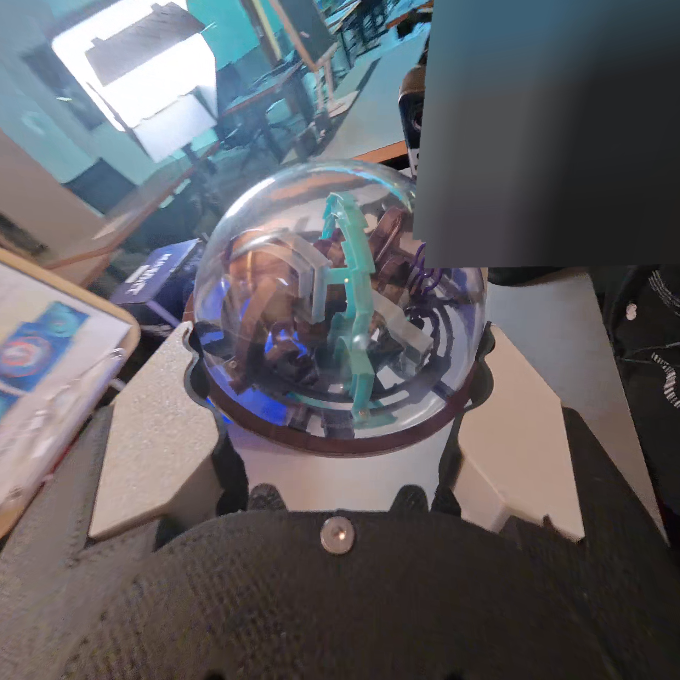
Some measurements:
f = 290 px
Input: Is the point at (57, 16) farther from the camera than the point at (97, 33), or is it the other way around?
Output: the point at (57, 16)
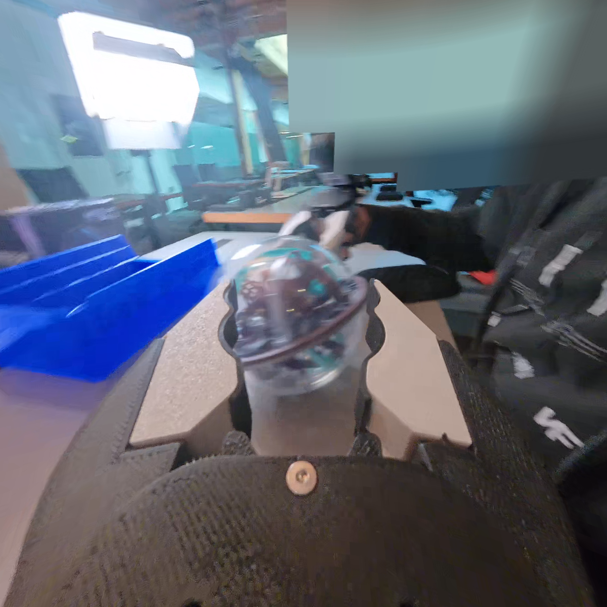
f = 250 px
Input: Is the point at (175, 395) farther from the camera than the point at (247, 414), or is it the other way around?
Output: the point at (247, 414)
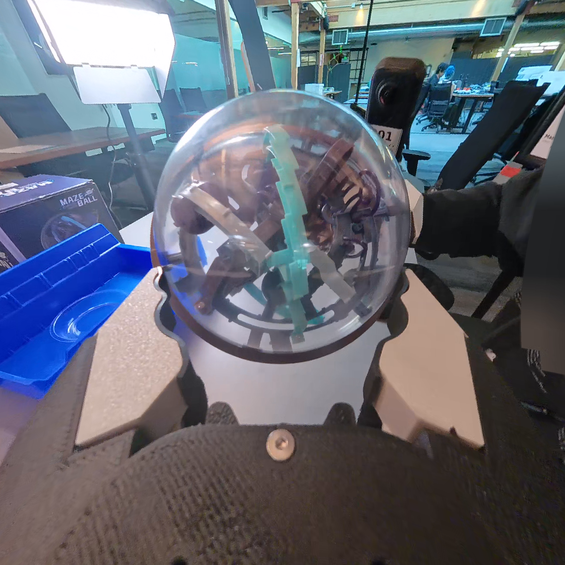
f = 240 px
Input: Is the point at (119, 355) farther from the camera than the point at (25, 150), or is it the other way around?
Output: the point at (25, 150)
